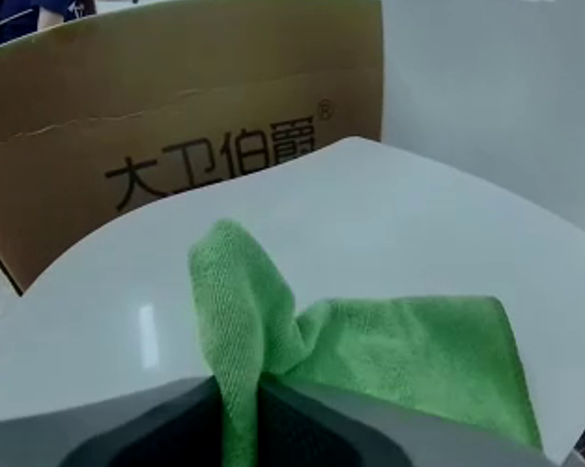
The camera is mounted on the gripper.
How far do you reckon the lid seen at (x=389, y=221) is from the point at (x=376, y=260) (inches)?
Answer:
Estimated: 1.8 inches.
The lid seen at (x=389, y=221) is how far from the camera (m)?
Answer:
I'd estimate 0.231 metres.
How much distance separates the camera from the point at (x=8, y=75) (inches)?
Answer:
That's 8.5 inches.
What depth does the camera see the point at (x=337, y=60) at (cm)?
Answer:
I'd estimate 42.9 centimetres.
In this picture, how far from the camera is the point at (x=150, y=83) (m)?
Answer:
Looks like 0.320 metres.
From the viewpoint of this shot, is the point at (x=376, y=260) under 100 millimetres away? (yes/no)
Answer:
No.
